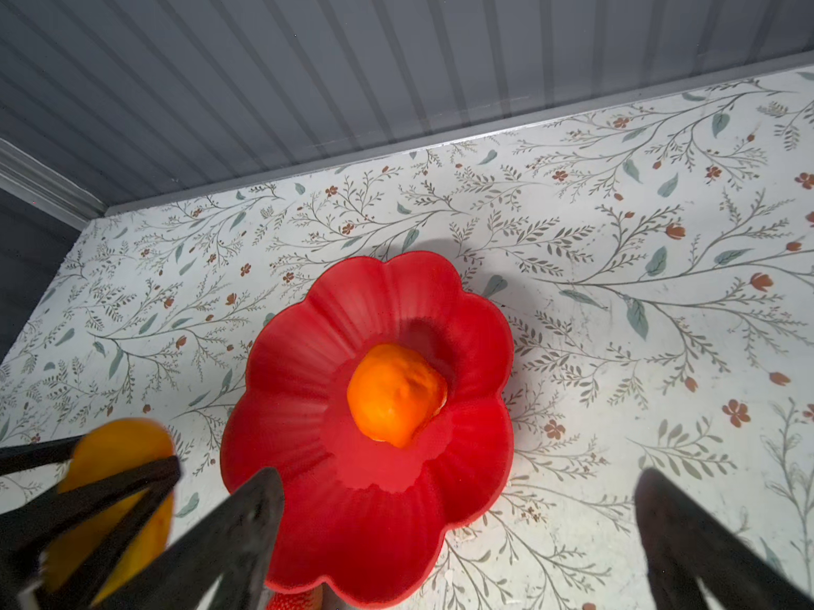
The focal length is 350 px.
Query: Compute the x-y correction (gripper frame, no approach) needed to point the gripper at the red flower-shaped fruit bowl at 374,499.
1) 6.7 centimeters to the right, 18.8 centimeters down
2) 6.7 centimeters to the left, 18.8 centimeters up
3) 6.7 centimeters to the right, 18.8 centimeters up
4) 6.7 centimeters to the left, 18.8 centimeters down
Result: 4
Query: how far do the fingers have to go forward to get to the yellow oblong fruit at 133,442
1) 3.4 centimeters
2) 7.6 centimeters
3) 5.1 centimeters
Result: 2
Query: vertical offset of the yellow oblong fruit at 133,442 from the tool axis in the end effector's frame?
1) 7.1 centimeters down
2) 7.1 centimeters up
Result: 1
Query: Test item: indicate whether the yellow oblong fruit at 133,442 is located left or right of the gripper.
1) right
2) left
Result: 2
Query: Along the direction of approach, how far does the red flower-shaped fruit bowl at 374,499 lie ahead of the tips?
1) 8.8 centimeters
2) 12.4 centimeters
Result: 2
